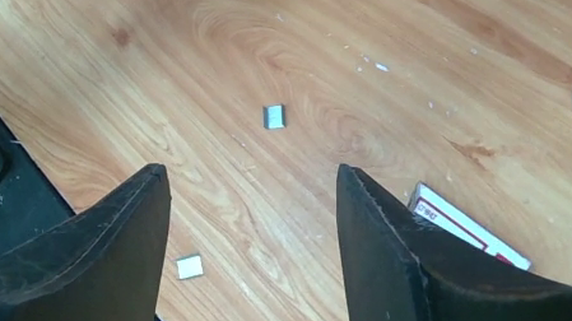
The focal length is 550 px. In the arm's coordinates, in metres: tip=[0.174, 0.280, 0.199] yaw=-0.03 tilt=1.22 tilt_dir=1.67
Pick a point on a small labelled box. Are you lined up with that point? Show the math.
Small labelled box: at (442, 208)
Spot straight below the gripper: (359, 241)
Error right in the image ≈ 0.048 m
Error up in the image ≈ 0.015 m
Image right, in the arm's axes = (cos(yaw), sin(yaw)) = (cos(-0.03), sin(-0.03)) = (1.000, -0.030)
Image up, in the arm's axes = (-sin(yaw), cos(yaw)) = (0.030, 1.000)
Move = error right · image right + error up · image up = 0.048 · (1.000, -0.030) + 0.015 · (0.030, 1.000) = (0.048, 0.014) m
Target = tip + move = (0.174, 0.280) + (0.048, 0.014) = (0.222, 0.294) m
Distance to move = √(0.048² + 0.014²) = 0.050 m
Lined up (within 0.02 m)? 0.050 ≥ 0.02, so no
